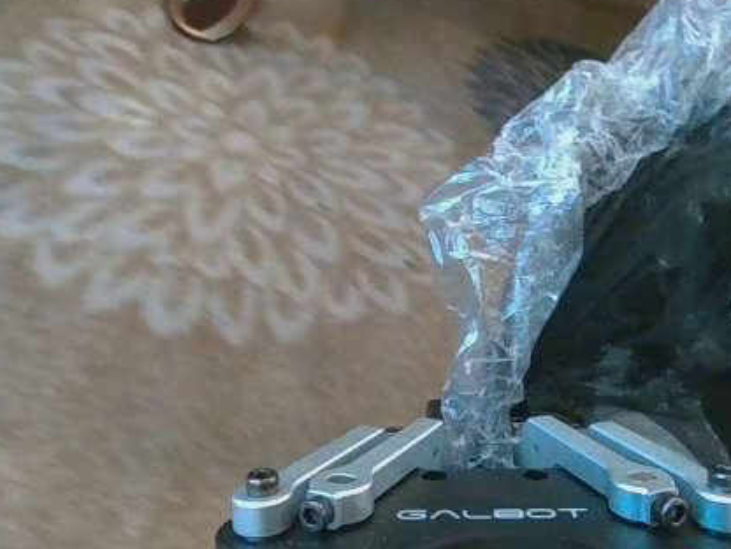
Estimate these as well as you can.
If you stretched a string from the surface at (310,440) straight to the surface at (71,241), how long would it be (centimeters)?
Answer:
23.5 centimeters
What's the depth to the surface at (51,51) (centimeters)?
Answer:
66.9 centimeters
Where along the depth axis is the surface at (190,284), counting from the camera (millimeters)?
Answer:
546 millimeters
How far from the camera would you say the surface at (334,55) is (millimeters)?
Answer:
798 millimeters
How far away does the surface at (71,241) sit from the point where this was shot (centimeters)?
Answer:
54.1 centimeters
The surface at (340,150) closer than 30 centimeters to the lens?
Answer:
No
